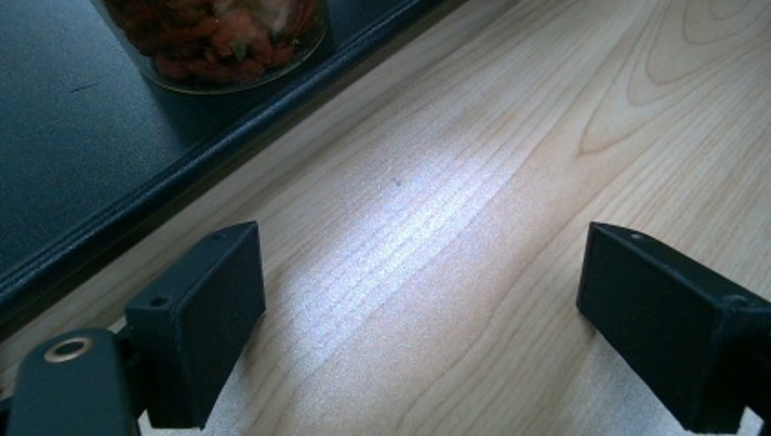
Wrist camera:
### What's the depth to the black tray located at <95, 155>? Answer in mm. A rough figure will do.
113 millimetres

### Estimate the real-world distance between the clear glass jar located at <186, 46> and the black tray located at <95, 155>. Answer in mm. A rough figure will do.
42 millimetres

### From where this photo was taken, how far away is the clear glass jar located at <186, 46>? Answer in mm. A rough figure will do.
105 millimetres

